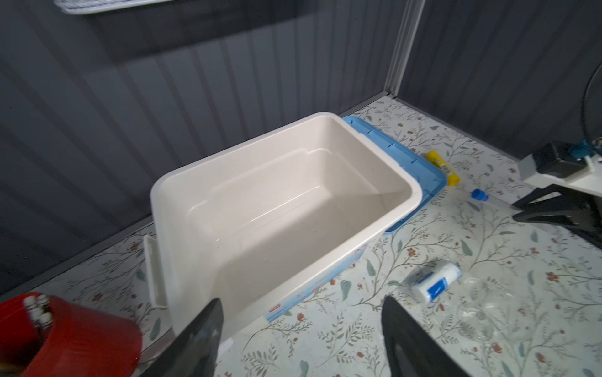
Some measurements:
Fingertips to the white bin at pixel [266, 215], what's the distance (mm)? Leave out the unit. -> 377
